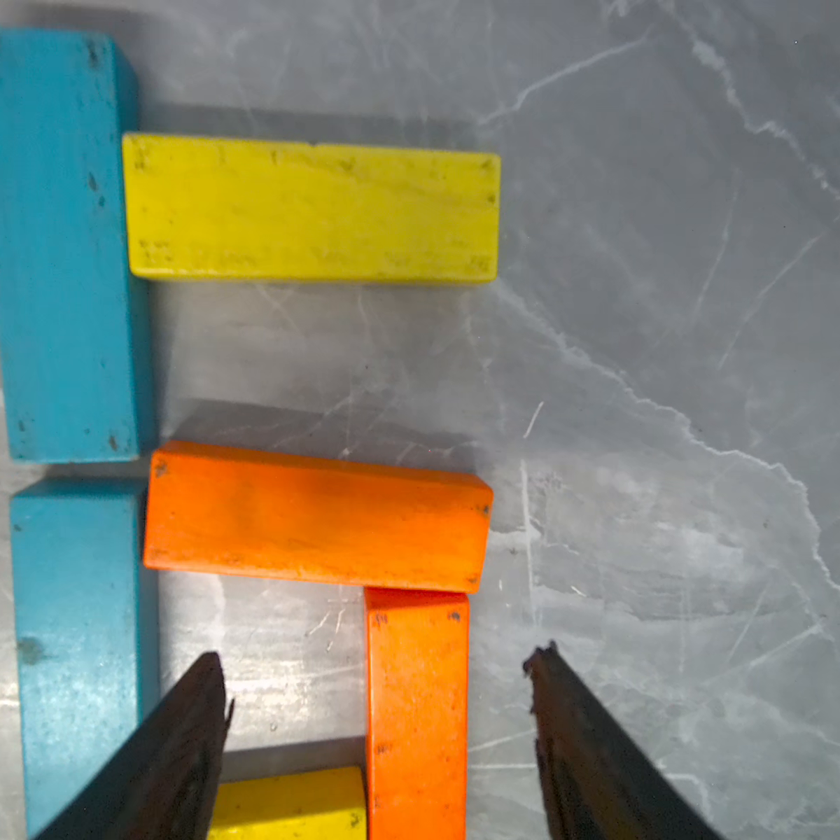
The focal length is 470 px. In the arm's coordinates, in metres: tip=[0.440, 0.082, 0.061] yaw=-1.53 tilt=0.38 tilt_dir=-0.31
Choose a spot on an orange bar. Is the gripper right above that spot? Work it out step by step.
Orange bar: at (257, 514)
Spot straight below the gripper: (366, 592)
Offset right in the picture: about -0.029 m
Offset up in the picture: about 0.022 m
Picture right, in the arm's axes = (cos(yaw), sin(yaw)) = (cos(-1.53), sin(-1.53)) = (0.041, -0.999)
Picture up, in the arm's axes = (-sin(yaw), cos(yaw)) = (0.999, 0.041)
Move = offset right * picture right + offset up * picture up = -0.029 * (0.041, -0.999) + 0.022 * (0.999, 0.041) = (0.021, 0.030) m
New position = tip + move = (0.440, 0.082) + (0.021, 0.030) = (0.461, 0.112) m
Distance to move = sqrt(0.021^2 + 0.030^2) = 0.037 m
Lined up (within 0.02 m)? 0.037 >= 0.02, so no
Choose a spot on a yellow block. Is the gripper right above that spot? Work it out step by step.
Yellow block: at (238, 208)
Spot straight below the gripper: (366, 592)
Offset right in the picture: about -0.031 m
Offset up in the picture: about 0.093 m
Picture right, in the arm's axes = (cos(yaw), sin(yaw)) = (cos(-1.53), sin(-1.53)) = (0.041, -0.999)
Picture up, in the arm's axes = (-sin(yaw), cos(yaw)) = (0.999, 0.041)
Move = offset right * picture right + offset up * picture up = -0.031 * (0.041, -0.999) + 0.093 * (0.999, 0.041) = (0.092, 0.035) m
New position = tip + move = (0.440, 0.082) + (0.092, 0.035) = (0.532, 0.117) m
Distance to move = sqrt(0.092^2 + 0.035^2) = 0.098 m
Lined up (within 0.02 m)? 0.098 >= 0.02, so no
